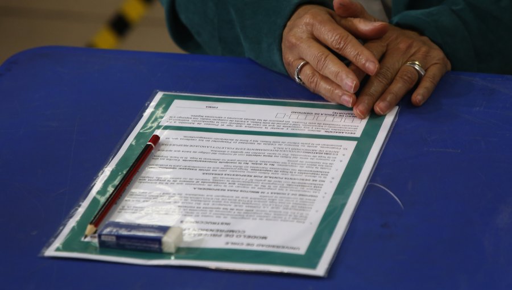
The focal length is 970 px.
Operator: Estimate the distance from the camera to the white eraser. Give it in cm. Round it.
Robot: 71 cm.
Operator: Does the camera see the white paper form from a shorter distance than the spot at pixel (439, 40)?
Robot: Yes.
Operator: Is it the case that the red pencil is closer to the camera than the spot at pixel (405, 59)?
Robot: Yes.
Operator: What depth does the camera see the spot at pixel (427, 179) at (cm)? Round it.
Robot: 77 cm.
Operator: What depth does the camera see the spot at pixel (148, 193) at (cm)? Round it.
Robot: 77 cm.
Operator: Judging from the image, how far is the white eraser located at (140, 237) from the white paper form located at (243, 181) (cm)? Round it.
Robot: 10 cm.
